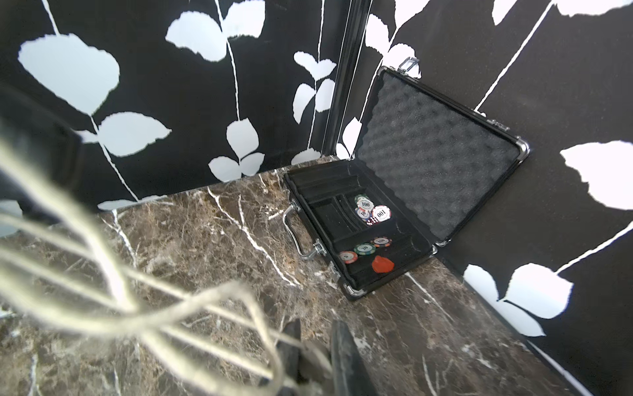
how far between the spot at pixel (299, 231) and the spot at pixel (98, 121)
Report lengths in cm. Round it. Format: JSON
Answer:
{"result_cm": 38}
What's the range from the camera to the spot at pixel (159, 181)? Report lengths in cm. Round it. Format: JSON
Answer:
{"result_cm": 48}
What's the z-distance of the spot at pixel (188, 177) from the camera? Report lengths in cm. Round it. Format: JSON
Answer:
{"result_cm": 51}
Could you estimate how far the spot at pixel (299, 231) is from the camera? Report lengths in cm. Round it. Format: JSON
Answer:
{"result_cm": 44}
